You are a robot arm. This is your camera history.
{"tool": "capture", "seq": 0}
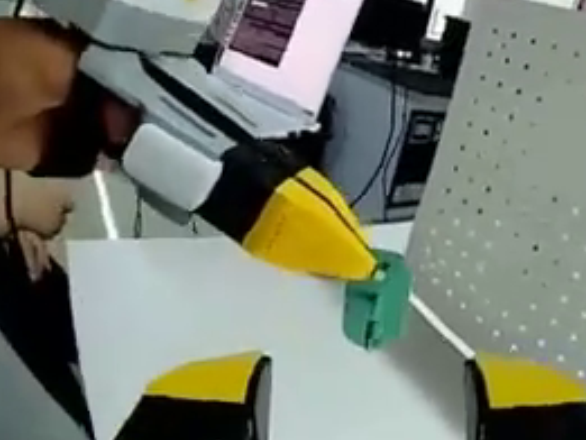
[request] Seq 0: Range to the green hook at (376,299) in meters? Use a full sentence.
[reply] The green hook at (376,299) lies at roughly 0.179 m from the camera.
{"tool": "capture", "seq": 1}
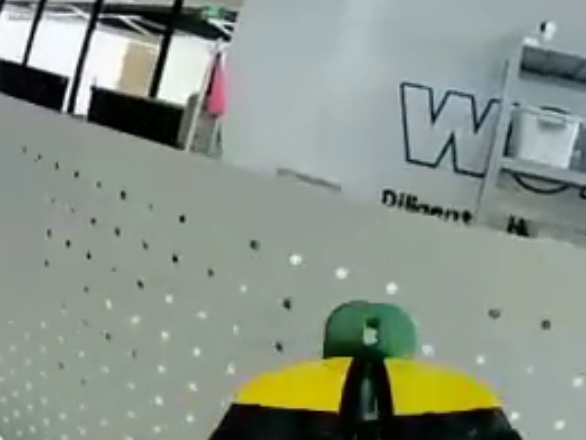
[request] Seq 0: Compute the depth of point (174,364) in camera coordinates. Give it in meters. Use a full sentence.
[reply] The distance from the camera to point (174,364) is 0.412 m.
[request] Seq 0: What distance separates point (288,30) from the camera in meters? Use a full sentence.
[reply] From where the picture was taken, point (288,30) is about 0.802 m away.
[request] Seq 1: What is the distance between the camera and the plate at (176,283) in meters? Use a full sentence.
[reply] The distance from the camera to the plate at (176,283) comes out to 0.282 m.
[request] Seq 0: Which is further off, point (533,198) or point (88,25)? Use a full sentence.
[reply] Of point (533,198) and point (88,25), the one farther from the camera is point (533,198).
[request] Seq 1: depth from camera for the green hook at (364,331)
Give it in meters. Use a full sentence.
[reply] In camera coordinates, the green hook at (364,331) has a depth of 0.124 m.
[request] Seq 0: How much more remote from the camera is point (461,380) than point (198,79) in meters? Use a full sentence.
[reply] Taking point (198,79) as the reference, point (461,380) is farther away by 0.245 m.
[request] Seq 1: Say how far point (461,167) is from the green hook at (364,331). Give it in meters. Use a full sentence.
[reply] The straight-line distance between point (461,167) and the green hook at (364,331) is 2.579 m.
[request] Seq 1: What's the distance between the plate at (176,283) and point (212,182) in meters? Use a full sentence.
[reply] The actual distance between the plate at (176,283) and point (212,182) is close to 0.067 m.
